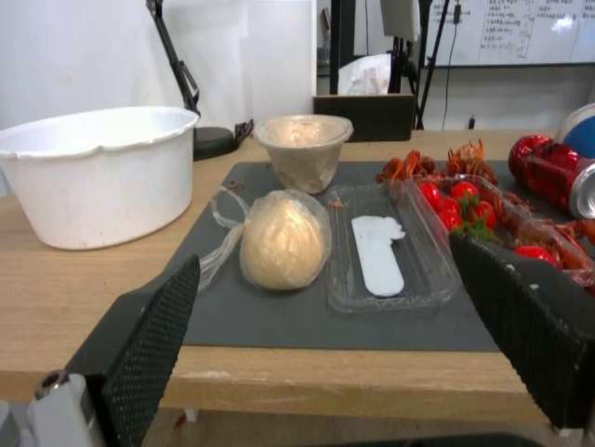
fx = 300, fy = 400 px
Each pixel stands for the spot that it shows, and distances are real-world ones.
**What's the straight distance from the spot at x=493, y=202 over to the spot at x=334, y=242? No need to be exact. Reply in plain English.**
About 0.20 meters apart.

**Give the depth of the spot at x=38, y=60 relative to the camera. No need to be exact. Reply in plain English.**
0.78 meters, roughly.

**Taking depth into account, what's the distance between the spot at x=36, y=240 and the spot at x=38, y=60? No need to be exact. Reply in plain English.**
That's roughly 0.64 meters.

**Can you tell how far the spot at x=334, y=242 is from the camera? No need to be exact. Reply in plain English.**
About 0.33 meters.

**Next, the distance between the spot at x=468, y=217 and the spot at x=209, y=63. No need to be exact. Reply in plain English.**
The distance is about 0.67 meters.

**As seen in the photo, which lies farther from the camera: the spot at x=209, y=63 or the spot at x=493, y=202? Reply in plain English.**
The spot at x=209, y=63 is the more distant one.

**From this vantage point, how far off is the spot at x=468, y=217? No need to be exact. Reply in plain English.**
Close to 0.33 meters.

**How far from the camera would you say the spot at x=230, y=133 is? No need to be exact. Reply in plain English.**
0.66 meters, roughly.

